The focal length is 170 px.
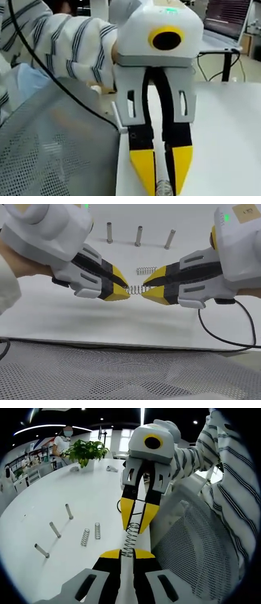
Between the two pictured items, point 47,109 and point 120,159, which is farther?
point 120,159

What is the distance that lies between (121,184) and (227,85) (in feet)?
1.685

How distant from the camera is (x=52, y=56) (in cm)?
27.4

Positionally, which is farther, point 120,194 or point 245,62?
point 245,62

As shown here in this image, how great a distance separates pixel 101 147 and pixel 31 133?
0.473 ft

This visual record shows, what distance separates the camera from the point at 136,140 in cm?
14.1

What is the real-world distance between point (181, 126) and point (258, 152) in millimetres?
243

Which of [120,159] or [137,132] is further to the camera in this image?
[120,159]

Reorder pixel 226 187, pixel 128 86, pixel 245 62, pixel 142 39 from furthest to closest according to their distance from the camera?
pixel 245 62
pixel 226 187
pixel 128 86
pixel 142 39

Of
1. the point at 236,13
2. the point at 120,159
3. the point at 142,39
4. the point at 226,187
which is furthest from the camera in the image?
the point at 236,13

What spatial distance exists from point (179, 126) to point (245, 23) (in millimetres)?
473

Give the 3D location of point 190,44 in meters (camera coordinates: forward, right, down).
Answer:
(0.129, 0.047, -0.047)

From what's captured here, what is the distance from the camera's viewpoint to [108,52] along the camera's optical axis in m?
0.235

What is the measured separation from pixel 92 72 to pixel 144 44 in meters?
0.149

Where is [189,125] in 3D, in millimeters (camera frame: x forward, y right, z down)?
(148, 54, 25)

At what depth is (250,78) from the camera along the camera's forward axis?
2454 millimetres

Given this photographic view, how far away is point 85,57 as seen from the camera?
25.8cm

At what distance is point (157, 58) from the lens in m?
0.150

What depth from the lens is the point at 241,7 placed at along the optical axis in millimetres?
407

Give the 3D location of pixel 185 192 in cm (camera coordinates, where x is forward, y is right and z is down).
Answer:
(21.4, 8.2, 14.2)

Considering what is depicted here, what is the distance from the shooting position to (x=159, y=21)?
4.41 inches

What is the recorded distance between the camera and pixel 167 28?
0.115 meters

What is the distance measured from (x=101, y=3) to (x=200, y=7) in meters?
3.518
